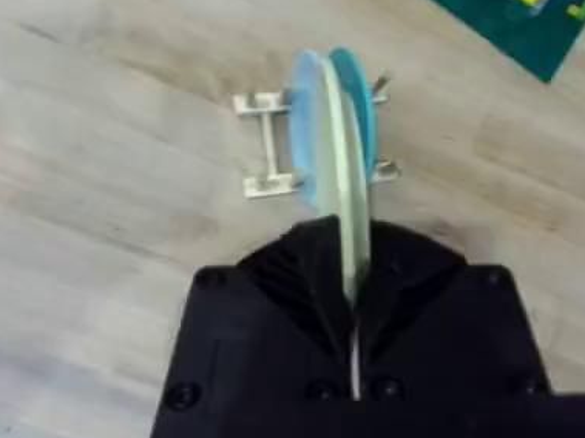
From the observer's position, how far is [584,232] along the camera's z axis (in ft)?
1.604

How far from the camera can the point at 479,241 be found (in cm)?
48.2

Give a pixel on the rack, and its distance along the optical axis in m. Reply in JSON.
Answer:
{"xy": [264, 104], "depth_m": 0.455}

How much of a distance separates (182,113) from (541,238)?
327 mm

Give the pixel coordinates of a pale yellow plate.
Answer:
(344,184)

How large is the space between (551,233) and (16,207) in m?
0.443

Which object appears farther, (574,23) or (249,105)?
(574,23)

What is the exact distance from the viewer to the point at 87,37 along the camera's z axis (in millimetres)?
461

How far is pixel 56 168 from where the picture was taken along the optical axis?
45.8 cm

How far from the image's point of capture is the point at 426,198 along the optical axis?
47.9cm

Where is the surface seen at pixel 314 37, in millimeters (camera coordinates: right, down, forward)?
(19, -156, 477)

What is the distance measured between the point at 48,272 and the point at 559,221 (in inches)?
16.83

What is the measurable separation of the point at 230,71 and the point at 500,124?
0.241m

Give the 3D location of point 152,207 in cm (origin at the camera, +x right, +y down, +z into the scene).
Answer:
(-11.0, -1.0, 46.2)

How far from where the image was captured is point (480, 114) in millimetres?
486

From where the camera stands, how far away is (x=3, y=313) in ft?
1.482

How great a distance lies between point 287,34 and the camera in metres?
0.475
